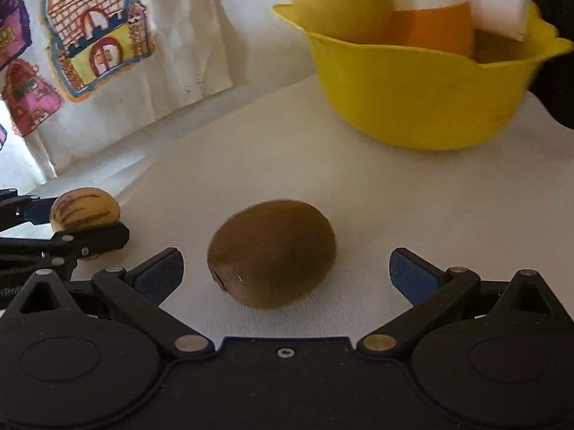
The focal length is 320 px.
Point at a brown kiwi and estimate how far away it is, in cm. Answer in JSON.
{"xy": [272, 254], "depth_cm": 14.0}
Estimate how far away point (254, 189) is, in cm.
22.4
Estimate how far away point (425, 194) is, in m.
0.196
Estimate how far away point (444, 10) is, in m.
0.162
